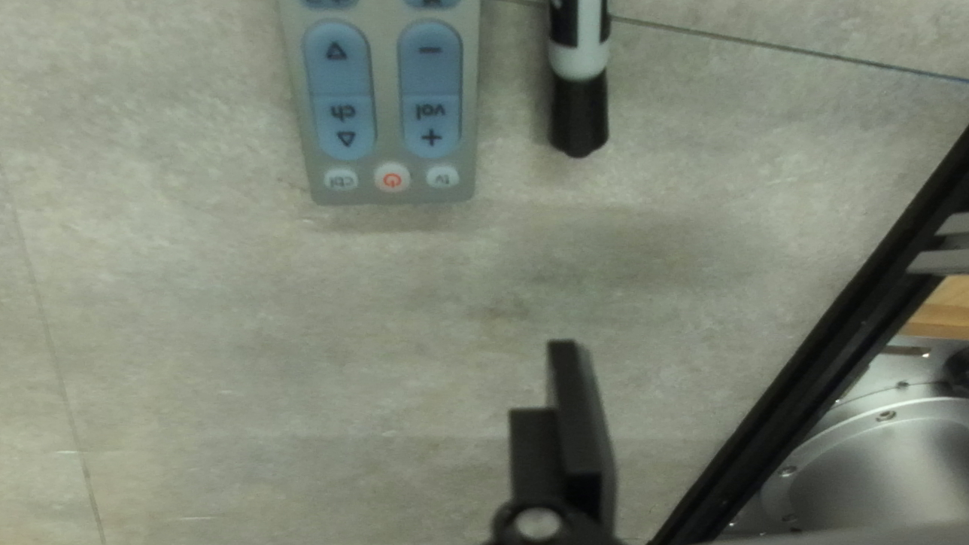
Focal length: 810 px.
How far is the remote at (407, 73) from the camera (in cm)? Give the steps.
True span ≈ 4.6 cm
Opposite edges: (290, 73), (477, 73)
Apparent span = 477 - 290 = 187 px
Depth = focal length × true span / apparent span = 810 × 4.6 / 187 = 19.9 cm
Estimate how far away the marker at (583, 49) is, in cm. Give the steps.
True span ≈ 1.6 cm
Opposite edges: (548, 49), (608, 49)
Apparent span = 608 - 548 = 60 px
Depth = focal length × true span / apparent span = 810 × 1.6 / 60 = 21.6 cm
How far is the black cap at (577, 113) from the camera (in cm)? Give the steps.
True span ≈ 2.2 cm
Opposite edges: (576, 81), (579, 157)
Apparent span = √((579 - 576)² + (157 - 81)²) = 76 px
Depth = focal length × true span / apparent span = 810 × 2.2 / 76 = 23.4 cm
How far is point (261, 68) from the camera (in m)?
0.219
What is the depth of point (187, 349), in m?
0.302
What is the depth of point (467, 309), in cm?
30.3
